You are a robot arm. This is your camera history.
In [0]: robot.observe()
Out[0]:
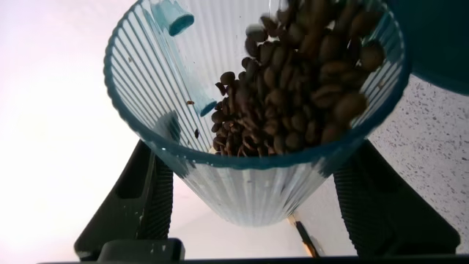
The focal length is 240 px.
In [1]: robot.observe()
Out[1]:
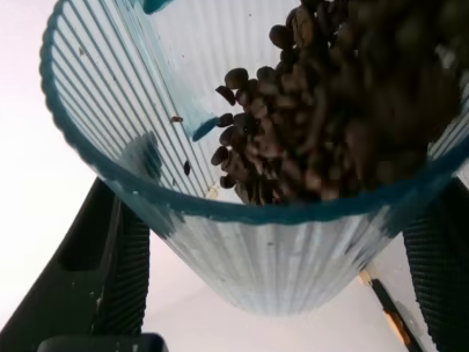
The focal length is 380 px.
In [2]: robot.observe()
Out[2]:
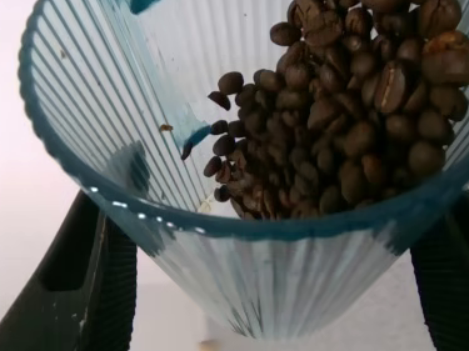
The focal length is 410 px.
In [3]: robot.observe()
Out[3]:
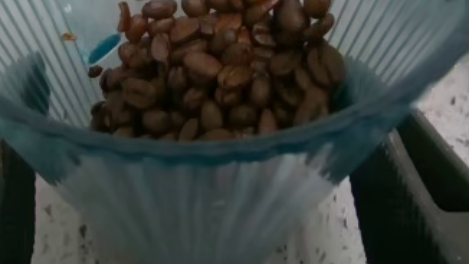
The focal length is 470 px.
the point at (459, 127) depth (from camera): 18 centimeters
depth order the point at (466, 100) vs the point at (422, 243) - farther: the point at (466, 100)
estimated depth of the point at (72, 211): 15 centimeters
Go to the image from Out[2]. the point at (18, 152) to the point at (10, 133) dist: 4 centimeters
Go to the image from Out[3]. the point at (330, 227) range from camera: 16 centimeters
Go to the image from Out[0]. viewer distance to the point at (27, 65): 41 centimeters
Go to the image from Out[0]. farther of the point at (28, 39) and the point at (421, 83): the point at (28, 39)
